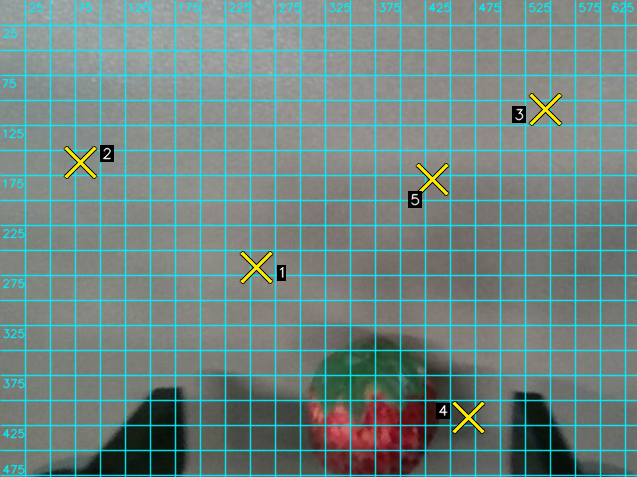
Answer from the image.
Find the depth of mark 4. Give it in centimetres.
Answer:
16.1 centimetres.
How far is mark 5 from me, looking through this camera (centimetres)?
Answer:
15.0 centimetres.
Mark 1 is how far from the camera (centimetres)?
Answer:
16.1 centimetres.
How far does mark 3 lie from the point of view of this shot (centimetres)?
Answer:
14.2 centimetres.
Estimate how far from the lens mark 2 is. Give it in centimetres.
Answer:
16.3 centimetres.
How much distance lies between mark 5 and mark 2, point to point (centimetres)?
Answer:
9.0 centimetres.
